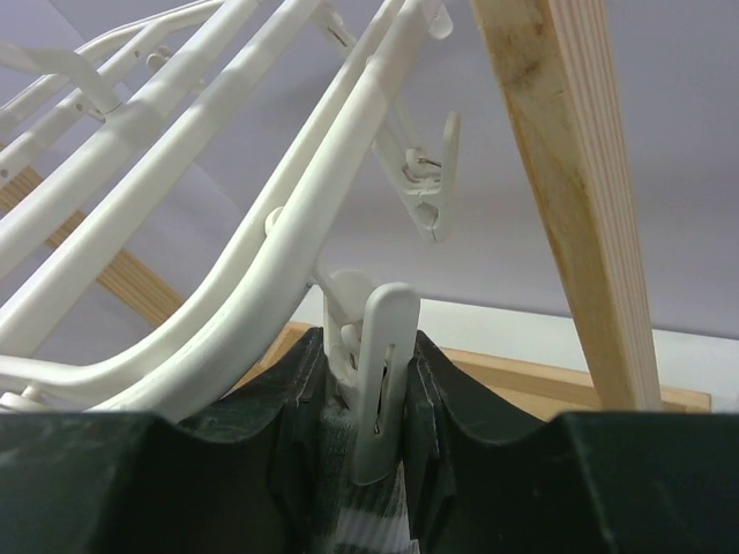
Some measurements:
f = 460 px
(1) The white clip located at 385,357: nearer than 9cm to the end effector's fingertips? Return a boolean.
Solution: True
